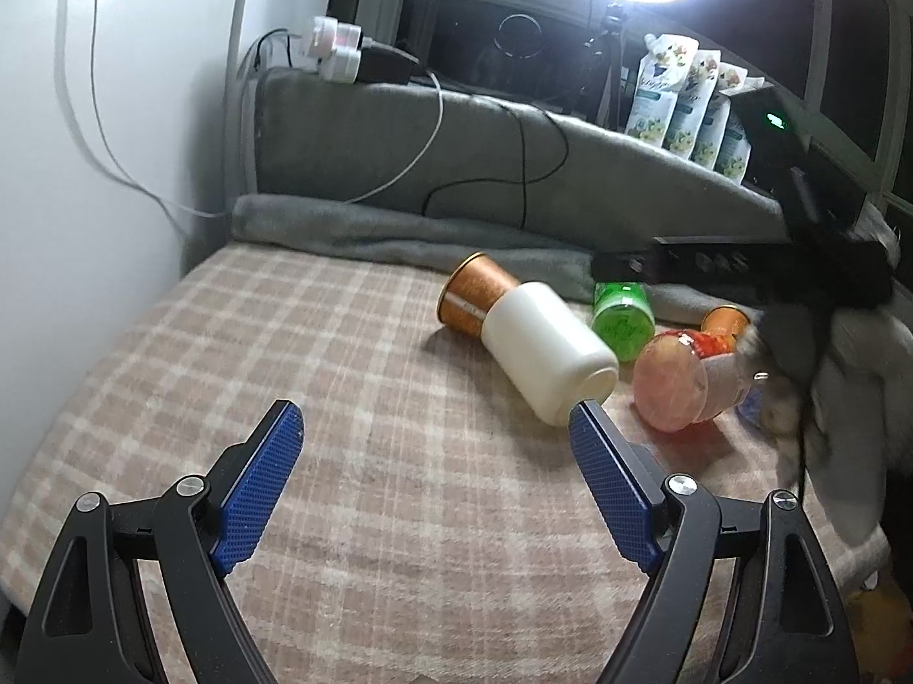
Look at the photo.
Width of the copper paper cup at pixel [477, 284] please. 42 millimeters
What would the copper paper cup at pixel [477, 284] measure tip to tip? 67 millimeters
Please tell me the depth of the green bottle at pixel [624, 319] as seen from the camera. 343 millimeters
